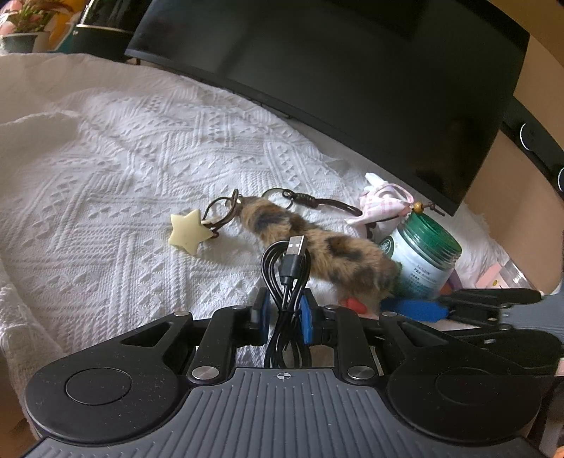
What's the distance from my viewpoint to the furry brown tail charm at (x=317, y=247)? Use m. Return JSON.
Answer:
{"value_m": 0.207}
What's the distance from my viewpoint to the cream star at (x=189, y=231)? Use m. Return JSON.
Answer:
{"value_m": 0.176}
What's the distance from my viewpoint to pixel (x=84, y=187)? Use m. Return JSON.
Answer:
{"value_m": 0.171}
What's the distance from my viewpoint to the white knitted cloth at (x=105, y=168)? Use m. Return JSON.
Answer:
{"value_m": 0.201}
